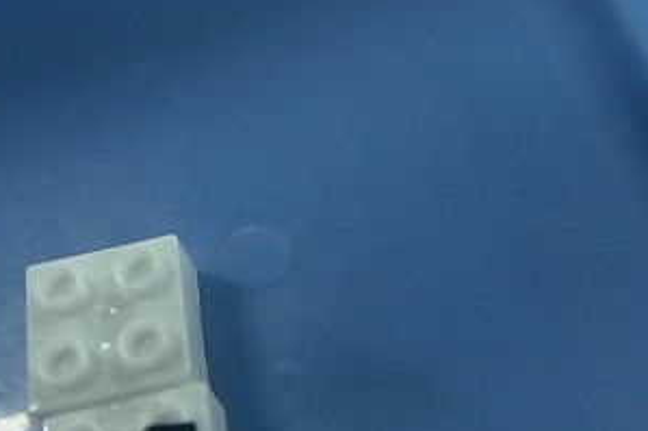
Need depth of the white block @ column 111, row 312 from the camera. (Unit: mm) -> Looks like 205 mm.
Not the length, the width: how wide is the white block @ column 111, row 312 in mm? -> 33 mm or so.
